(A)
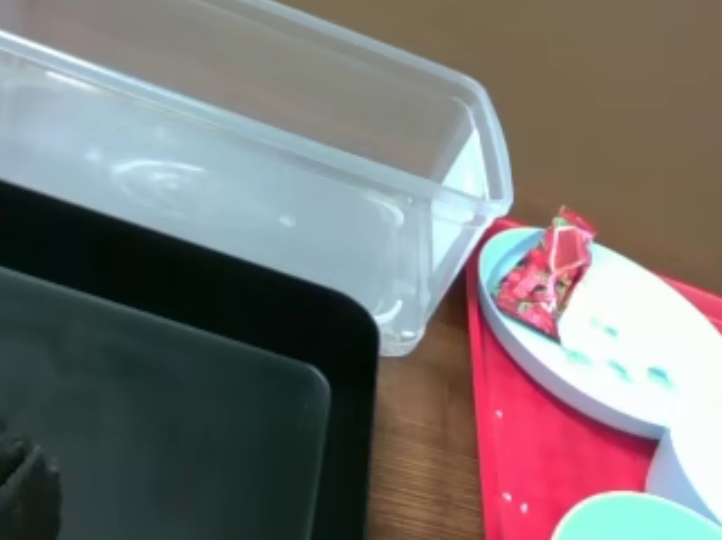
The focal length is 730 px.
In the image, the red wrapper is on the right.
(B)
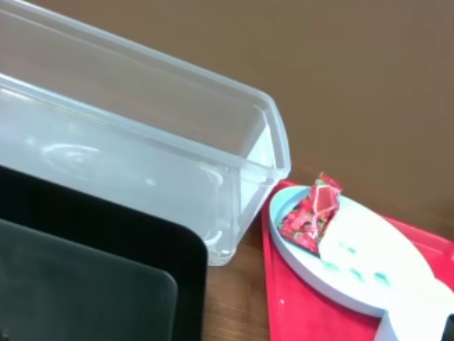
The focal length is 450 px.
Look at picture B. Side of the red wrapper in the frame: right.
